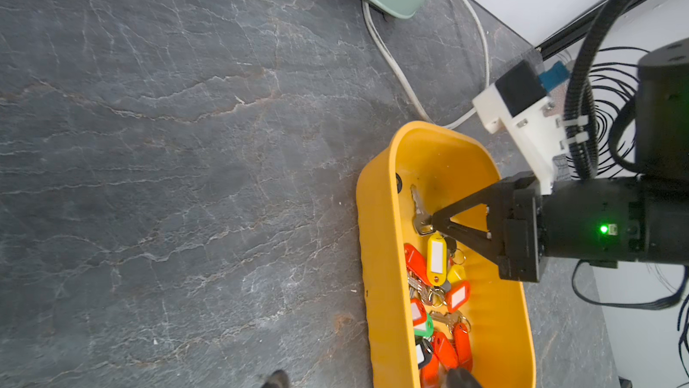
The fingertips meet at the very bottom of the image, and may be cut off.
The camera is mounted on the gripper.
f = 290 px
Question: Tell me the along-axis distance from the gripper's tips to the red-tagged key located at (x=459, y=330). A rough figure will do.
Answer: about 16 cm

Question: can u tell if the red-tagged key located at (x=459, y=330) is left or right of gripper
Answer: right

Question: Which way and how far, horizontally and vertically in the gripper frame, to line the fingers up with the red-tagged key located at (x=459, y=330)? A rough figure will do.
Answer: 10 cm to the right / 15 cm down

